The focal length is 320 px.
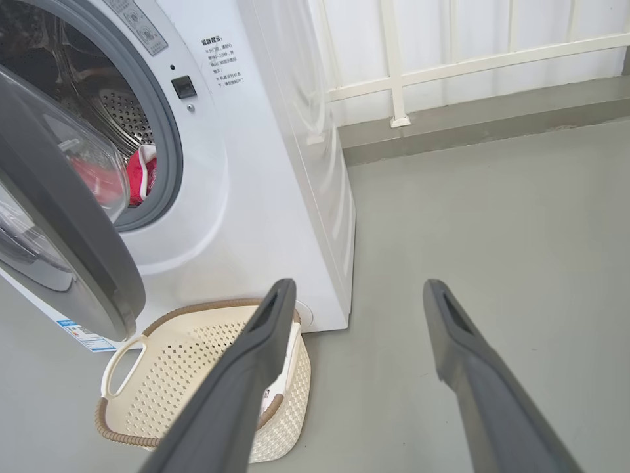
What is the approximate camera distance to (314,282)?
55.5cm

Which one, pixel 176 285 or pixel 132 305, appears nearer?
pixel 132 305

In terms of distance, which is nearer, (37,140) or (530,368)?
(37,140)

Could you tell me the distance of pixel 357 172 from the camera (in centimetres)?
125.6

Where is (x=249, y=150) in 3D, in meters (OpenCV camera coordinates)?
(-0.082, -0.108, 0.428)

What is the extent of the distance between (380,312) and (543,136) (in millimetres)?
935

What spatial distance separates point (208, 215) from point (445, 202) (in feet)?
2.25

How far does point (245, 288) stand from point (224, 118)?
0.29 meters

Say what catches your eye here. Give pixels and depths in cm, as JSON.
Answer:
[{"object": "cream basket", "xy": [185, 367], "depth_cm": 64.4}, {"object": "white railing", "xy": [533, 54], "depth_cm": 110.8}]

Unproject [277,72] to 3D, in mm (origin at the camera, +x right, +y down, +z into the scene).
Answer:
(-46, -206, 430)

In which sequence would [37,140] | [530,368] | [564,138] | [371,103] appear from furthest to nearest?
[371,103]
[564,138]
[530,368]
[37,140]

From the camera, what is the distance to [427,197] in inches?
38.51

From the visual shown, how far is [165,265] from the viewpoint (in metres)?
0.58

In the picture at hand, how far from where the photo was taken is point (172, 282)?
0.60 meters

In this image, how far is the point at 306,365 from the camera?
534 mm

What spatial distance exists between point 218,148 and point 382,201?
67.8cm

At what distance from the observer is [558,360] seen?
0.47m

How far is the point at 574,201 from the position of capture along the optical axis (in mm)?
766
